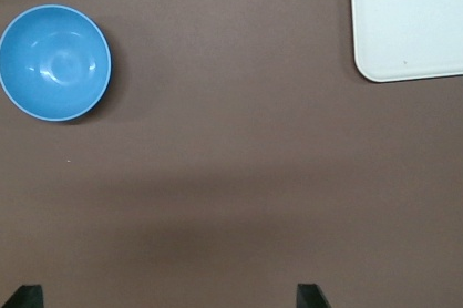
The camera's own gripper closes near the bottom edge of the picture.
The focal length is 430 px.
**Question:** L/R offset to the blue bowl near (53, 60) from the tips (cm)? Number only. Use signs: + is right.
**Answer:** -17.2

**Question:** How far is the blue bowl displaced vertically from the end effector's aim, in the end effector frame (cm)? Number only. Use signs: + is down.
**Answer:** -11.8

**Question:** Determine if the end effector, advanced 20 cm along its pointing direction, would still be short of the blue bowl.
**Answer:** yes

